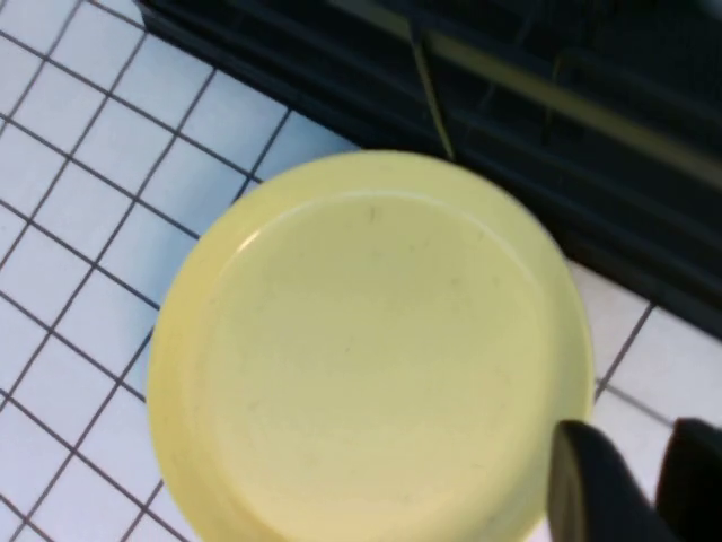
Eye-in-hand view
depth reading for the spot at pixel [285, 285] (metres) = 0.342
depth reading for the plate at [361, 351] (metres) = 0.327
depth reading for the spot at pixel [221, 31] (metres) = 0.372
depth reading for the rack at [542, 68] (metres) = 0.204
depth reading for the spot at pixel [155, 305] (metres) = 0.384
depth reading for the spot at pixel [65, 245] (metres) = 0.405
